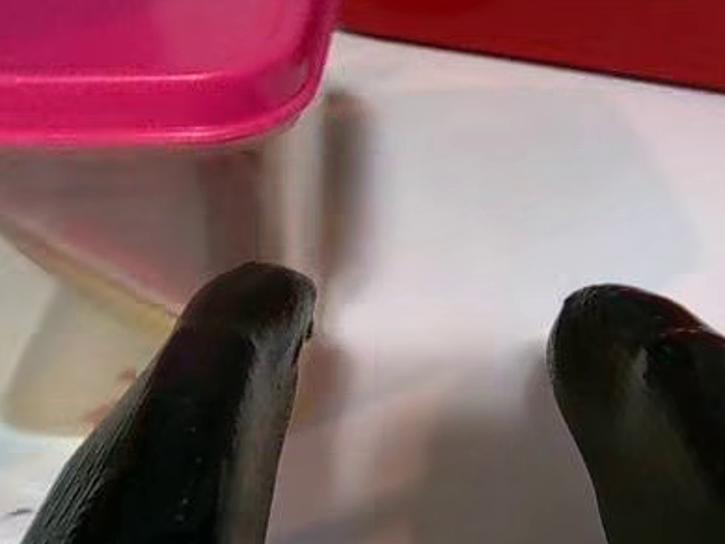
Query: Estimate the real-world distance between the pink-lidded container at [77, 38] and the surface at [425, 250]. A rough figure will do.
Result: 4 inches
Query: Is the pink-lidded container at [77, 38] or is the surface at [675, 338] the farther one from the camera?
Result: The pink-lidded container at [77, 38]
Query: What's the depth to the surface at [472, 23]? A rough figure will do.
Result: 10 inches
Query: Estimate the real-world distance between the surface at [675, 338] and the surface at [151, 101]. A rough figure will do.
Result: 3 inches
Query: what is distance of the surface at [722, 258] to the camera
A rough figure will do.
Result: 7 inches
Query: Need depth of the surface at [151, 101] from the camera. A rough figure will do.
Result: 4 inches
